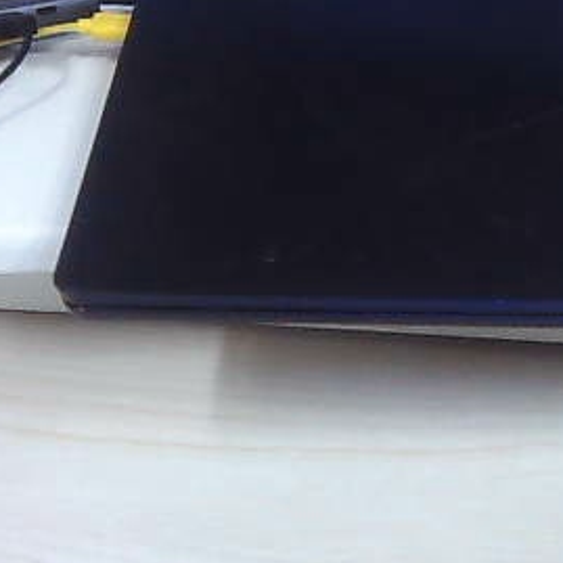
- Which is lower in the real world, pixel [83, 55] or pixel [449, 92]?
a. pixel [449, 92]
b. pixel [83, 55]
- b
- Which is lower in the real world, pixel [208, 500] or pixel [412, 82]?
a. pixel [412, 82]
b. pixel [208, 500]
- b
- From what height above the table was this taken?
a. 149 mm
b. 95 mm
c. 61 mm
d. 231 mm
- d
